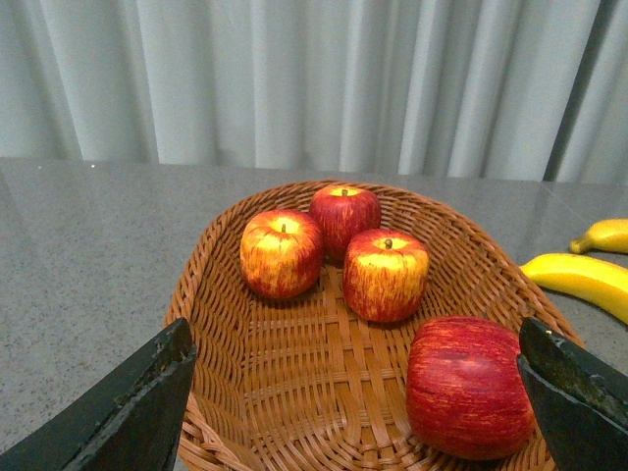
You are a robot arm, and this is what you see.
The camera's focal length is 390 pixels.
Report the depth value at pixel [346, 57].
22.7 inches.
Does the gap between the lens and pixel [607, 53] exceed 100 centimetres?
No.
